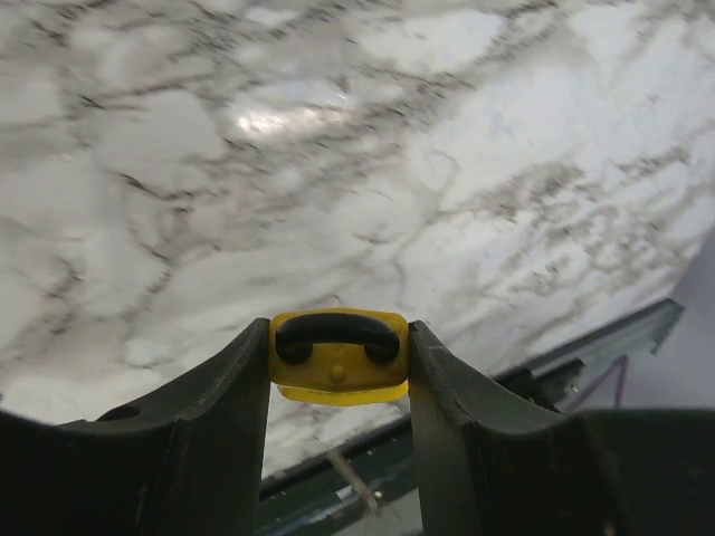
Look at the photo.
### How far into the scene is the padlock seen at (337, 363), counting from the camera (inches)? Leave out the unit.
5.1

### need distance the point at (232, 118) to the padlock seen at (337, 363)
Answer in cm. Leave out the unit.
10.2

